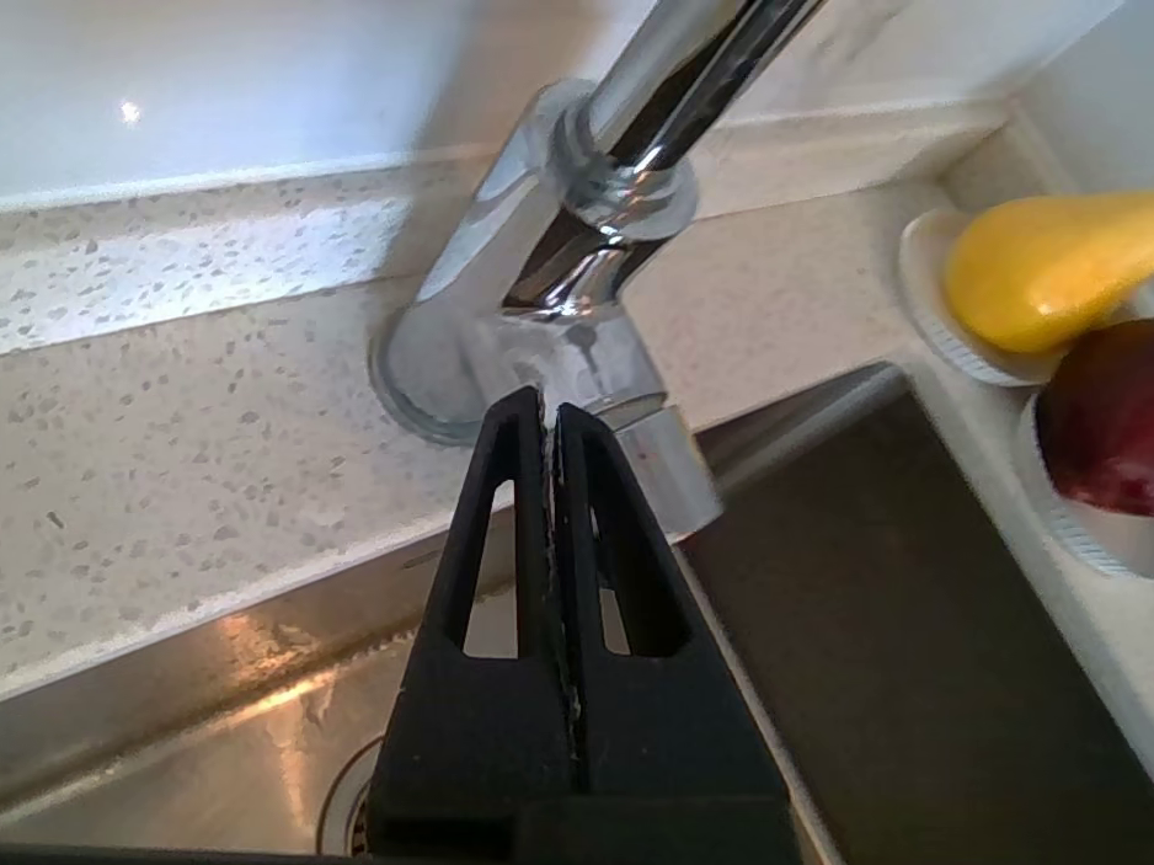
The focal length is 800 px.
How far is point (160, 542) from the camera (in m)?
0.233
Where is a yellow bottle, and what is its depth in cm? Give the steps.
Location: (1053, 256)
Edges: (1073, 196), (1081, 332)
Apparent size = √((1081 - 1073)² + (332 - 196)²) = 136 px
Real size ≈ 6.8 cm
Distance from the camera = focal length · real size / apparent size = 800 · 6.8 / 136 = 40.0 cm
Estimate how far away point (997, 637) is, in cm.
42.0
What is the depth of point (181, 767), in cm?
39.5
